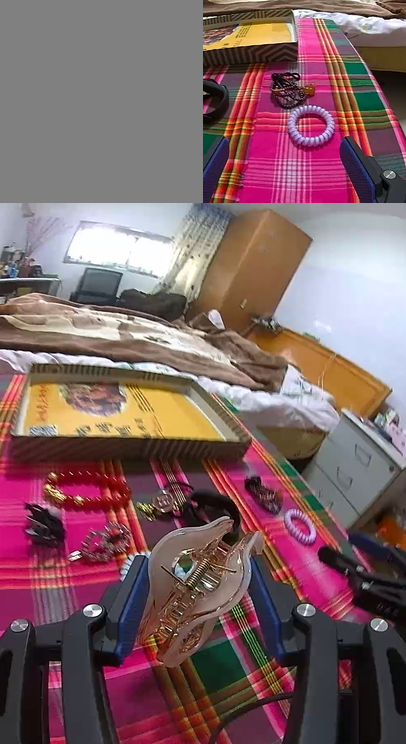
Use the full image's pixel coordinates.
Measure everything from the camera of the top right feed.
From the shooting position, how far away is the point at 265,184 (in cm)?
13.9

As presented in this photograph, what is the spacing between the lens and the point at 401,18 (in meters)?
0.76

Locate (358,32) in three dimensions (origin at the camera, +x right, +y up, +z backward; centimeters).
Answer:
(23.3, 28.4, -67.0)

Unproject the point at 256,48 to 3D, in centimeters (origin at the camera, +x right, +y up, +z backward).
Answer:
(-7.5, 8.4, -26.5)

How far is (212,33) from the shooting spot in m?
0.40

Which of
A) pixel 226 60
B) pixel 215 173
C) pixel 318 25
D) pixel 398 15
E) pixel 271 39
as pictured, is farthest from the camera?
pixel 398 15

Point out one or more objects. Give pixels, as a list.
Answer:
- lilac spiral hair tie (311,121)

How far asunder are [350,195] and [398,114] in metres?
0.91

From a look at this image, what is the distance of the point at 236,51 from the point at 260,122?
140 millimetres

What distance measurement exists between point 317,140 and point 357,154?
79 mm

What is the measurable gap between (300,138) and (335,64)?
162mm

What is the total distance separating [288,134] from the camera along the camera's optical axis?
0.597 feet

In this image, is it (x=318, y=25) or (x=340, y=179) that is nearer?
(x=340, y=179)

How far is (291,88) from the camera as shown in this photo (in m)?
0.23

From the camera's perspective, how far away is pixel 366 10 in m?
0.83

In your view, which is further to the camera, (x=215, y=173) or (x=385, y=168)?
(x=385, y=168)

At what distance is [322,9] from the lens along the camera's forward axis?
77.6 centimetres

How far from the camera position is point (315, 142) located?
0.17 meters
